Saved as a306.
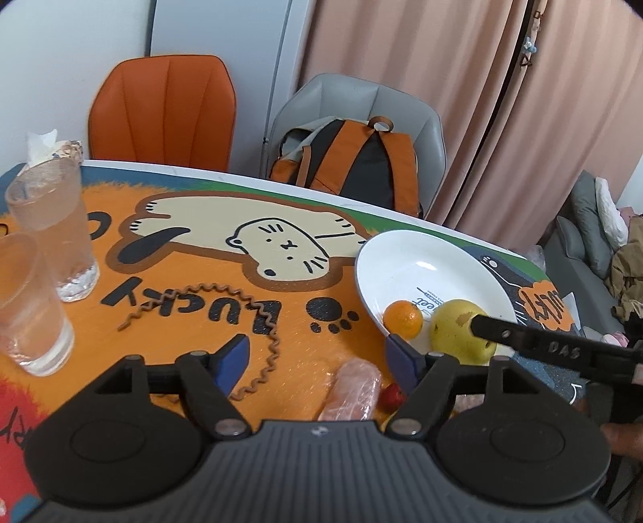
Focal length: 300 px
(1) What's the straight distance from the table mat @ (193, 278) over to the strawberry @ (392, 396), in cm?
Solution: A straight line from the table mat @ (193, 278) to the strawberry @ (392, 396) would be 22.3 cm long.
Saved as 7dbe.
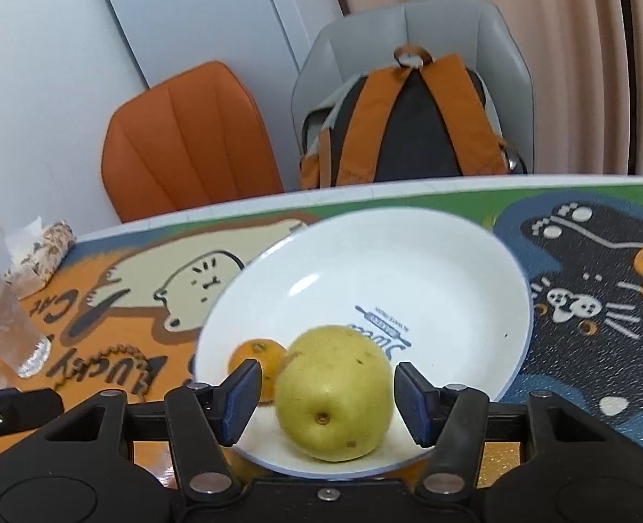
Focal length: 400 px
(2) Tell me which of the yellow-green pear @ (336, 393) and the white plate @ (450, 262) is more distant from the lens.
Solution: Of the yellow-green pear @ (336, 393) and the white plate @ (450, 262), the camera is farther from the white plate.
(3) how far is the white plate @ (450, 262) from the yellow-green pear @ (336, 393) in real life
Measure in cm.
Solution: distance from the yellow-green pear @ (336, 393) to the white plate @ (450, 262) is roughly 14.0 cm
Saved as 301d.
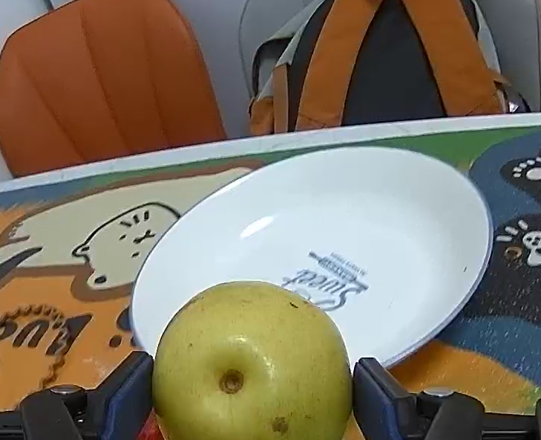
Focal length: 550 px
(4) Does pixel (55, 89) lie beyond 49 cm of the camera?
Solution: yep
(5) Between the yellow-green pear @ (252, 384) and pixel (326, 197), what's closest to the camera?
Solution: For the yellow-green pear @ (252, 384) versus pixel (326, 197), closer to the camera is the yellow-green pear @ (252, 384).
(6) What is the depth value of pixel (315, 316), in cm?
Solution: Pixel (315, 316) appears at a camera distance of 13.4 cm.
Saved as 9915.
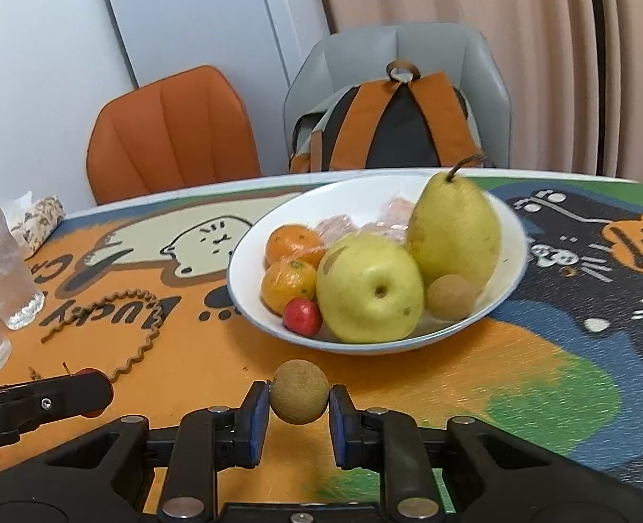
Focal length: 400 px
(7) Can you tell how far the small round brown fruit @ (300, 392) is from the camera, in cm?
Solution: In camera coordinates, the small round brown fruit @ (300, 392) has a depth of 13.0 cm.
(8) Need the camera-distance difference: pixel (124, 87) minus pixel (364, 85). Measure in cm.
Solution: In this image, pixel (124, 87) is behind pixel (364, 85) by roughly 34.5 cm.
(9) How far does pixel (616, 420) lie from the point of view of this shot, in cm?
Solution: Pixel (616, 420) is at a depth of 15.8 cm.
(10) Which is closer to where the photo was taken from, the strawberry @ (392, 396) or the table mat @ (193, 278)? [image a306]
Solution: Between the strawberry @ (392, 396) and the table mat @ (193, 278), the lens is nearest to the strawberry.
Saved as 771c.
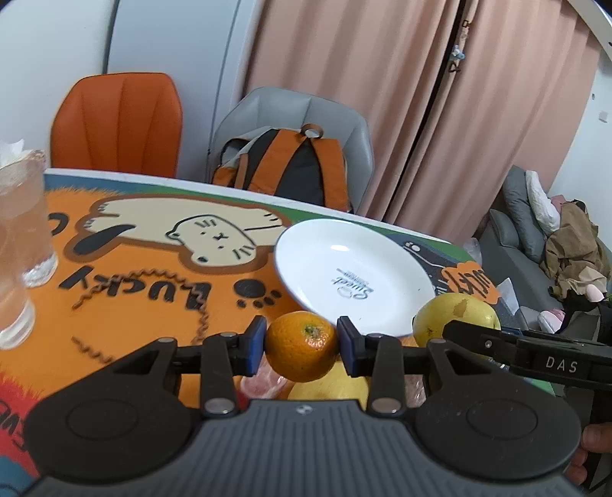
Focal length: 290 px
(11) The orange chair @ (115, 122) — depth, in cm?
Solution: The depth at the orange chair @ (115, 122) is 74.4 cm.
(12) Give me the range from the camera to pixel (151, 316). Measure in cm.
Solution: Pixel (151, 316) is at a depth of 24.7 cm.
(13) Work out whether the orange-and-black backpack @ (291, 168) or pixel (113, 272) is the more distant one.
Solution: Between the orange-and-black backpack @ (291, 168) and pixel (113, 272), the greater distance from the camera belongs to the orange-and-black backpack @ (291, 168).
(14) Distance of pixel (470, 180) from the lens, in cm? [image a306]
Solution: Along the camera's viewing axis, pixel (470, 180) is 147.1 cm out.
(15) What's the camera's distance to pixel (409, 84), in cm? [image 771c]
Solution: By my estimate, pixel (409, 84) is 125.0 cm from the camera.
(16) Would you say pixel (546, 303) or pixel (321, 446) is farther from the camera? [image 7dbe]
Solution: Of pixel (546, 303) and pixel (321, 446), the more distant from the viewpoint is pixel (546, 303).
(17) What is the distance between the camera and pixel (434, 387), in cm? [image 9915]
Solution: The picture puts pixel (434, 387) at a depth of 20.8 cm.
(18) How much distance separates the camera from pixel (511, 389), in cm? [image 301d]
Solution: The distance between the lens and pixel (511, 389) is 23.2 cm.
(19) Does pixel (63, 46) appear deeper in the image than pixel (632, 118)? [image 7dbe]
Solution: nope
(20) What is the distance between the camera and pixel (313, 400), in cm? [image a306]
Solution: The range from the camera to pixel (313, 400) is 22.7 cm.
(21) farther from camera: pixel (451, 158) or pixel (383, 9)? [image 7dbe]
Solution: Checking pixel (451, 158) against pixel (383, 9), the farther from the camera turns out to be pixel (383, 9).
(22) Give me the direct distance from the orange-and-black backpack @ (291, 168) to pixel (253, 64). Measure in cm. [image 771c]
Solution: The direct distance between the orange-and-black backpack @ (291, 168) and pixel (253, 64) works out to 89.4 cm.
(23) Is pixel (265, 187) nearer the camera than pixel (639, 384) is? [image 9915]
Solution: nope
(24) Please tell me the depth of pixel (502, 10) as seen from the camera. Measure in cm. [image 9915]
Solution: The picture puts pixel (502, 10) at a depth of 108.1 cm.
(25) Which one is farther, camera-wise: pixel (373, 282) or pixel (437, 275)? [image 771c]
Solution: Comparing pixel (373, 282) with pixel (437, 275), the object at greater depth is pixel (437, 275).
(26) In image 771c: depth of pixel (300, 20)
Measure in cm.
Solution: The camera sees pixel (300, 20) at a depth of 106.3 cm.
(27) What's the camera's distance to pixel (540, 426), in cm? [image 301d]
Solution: The distance between the camera and pixel (540, 426) comes out to 8.0 cm.
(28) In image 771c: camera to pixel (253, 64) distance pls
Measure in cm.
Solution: The camera is separated from pixel (253, 64) by 117.8 cm.
